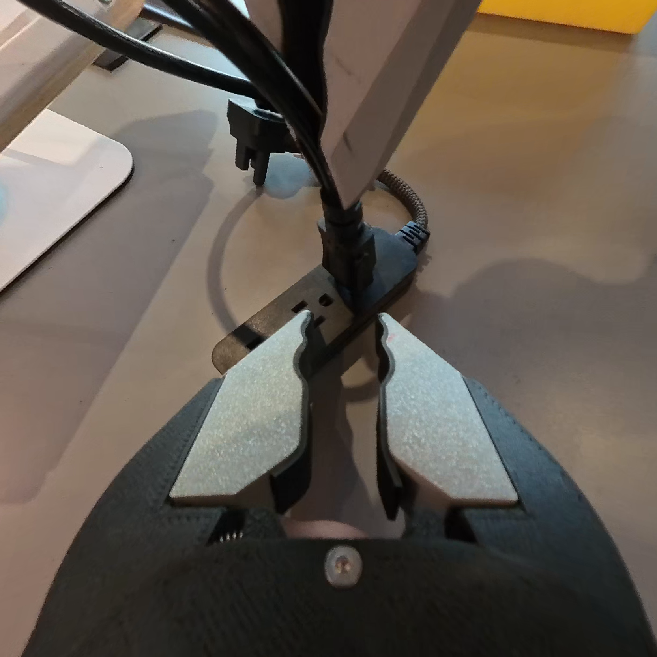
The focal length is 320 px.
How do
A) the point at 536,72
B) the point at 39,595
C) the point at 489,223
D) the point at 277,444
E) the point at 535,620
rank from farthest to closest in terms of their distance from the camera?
the point at 536,72 → the point at 489,223 → the point at 39,595 → the point at 277,444 → the point at 535,620

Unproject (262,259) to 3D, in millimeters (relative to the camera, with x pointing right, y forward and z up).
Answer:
(-41, 208, 43)

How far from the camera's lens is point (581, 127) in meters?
0.244

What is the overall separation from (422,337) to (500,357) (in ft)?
0.145

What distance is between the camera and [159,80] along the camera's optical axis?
290 mm

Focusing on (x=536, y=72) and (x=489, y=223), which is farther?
(x=536, y=72)

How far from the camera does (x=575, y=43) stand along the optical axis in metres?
0.289

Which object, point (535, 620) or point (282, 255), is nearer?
point (535, 620)

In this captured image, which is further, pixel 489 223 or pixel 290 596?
pixel 489 223

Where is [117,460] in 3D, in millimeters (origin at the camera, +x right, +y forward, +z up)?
(-104, 161, -66)

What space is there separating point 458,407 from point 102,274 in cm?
22.2

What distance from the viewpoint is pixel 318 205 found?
224 millimetres

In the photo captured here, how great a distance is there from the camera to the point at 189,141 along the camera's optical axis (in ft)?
0.841

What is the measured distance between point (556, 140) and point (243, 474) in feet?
1.023

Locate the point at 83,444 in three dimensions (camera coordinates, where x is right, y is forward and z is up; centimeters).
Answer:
(-12.3, 16.5, -5.9)

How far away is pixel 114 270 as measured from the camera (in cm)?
20.9

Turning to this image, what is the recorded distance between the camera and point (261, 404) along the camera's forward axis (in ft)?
0.280

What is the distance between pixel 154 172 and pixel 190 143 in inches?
1.45

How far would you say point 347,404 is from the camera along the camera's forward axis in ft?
0.544

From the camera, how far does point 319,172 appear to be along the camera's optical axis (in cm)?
10.6

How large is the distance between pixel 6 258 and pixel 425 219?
26.1 cm

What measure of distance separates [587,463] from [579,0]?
0.386 metres

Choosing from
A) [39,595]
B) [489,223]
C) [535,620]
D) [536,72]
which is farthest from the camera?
[536,72]
